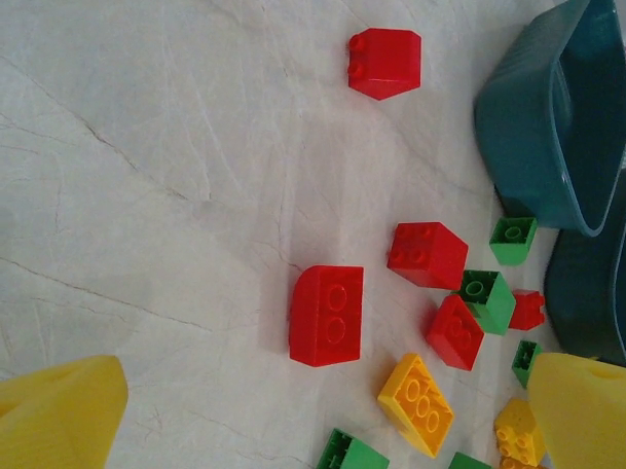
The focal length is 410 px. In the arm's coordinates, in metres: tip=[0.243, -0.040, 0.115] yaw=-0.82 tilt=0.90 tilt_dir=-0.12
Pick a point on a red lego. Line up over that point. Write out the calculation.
Red lego: pixel (384, 55)
Going straight down, the gripper lands at: (158, 324)
Gap right in the image ≈ 0.114 m
Gap up in the image ≈ 0.141 m
Image right, in the arm's axes = (cos(yaw), sin(yaw)) = (cos(-0.82), sin(-0.82)) = (0.682, -0.731)
Image up, in the arm's axes = (-sin(yaw), cos(yaw)) = (0.731, 0.682)
Move = gap right × image right + gap up × image up = 0.114 × (0.682, -0.731) + 0.141 × (0.731, 0.682) = (0.181, 0.013) m
Target = tip + move = (0.243, -0.040) + (0.181, 0.013) = (0.424, -0.027) m
Length of the move = √(0.181² + 0.013²) = 0.181 m
Lined up before moving (within 0.02 m)? 0.181 ≥ 0.02, so no
